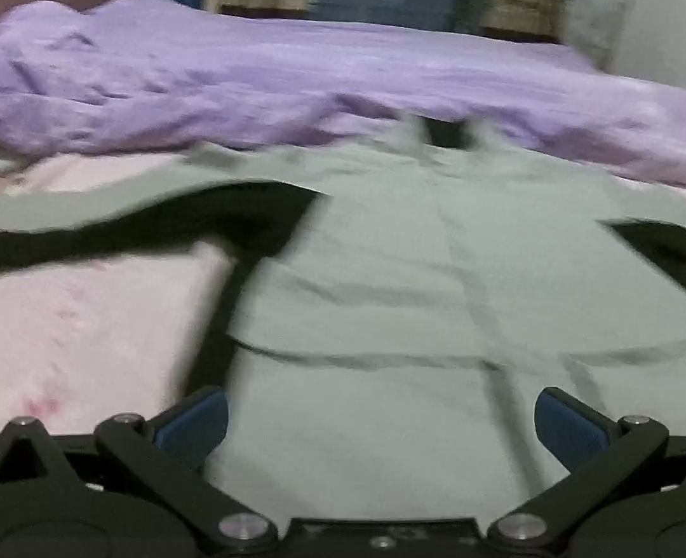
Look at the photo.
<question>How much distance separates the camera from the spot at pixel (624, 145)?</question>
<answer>About 70.9 centimetres from the camera.</answer>
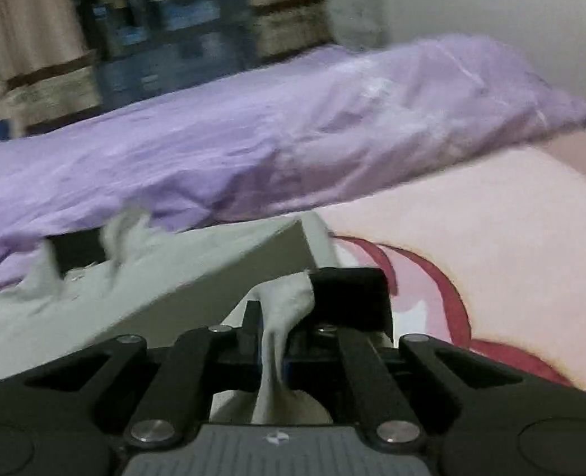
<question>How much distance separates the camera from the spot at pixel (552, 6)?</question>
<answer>About 102.6 centimetres from the camera.</answer>
